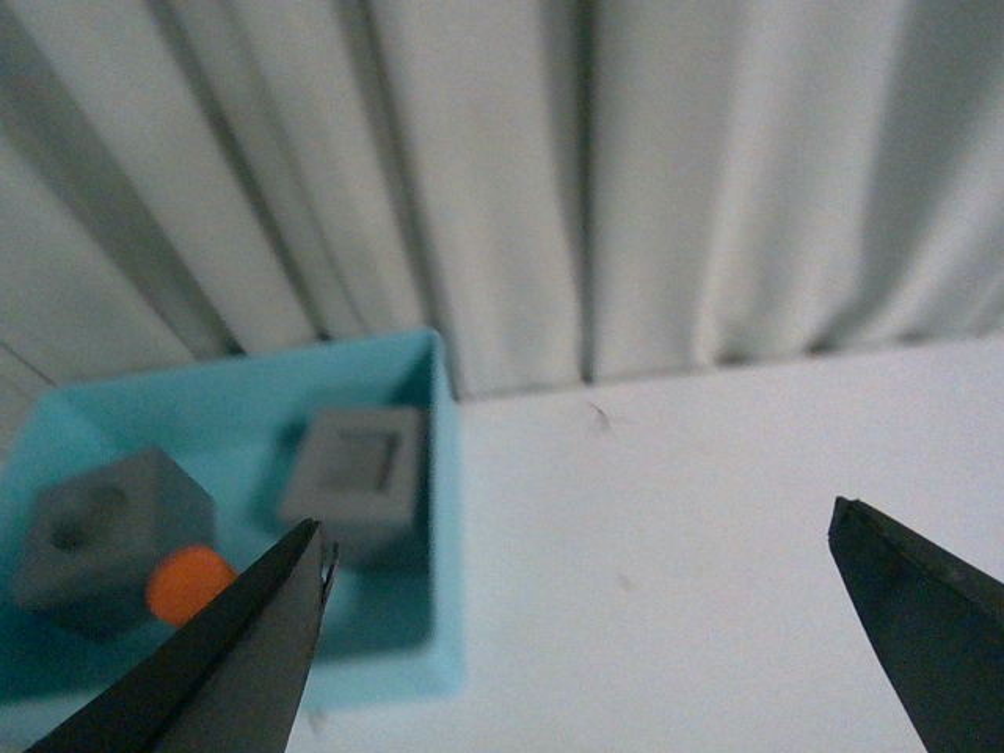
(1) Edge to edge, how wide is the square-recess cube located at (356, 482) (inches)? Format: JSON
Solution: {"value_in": 3.5}
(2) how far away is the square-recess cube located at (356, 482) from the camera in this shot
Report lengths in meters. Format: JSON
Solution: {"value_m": 0.403}
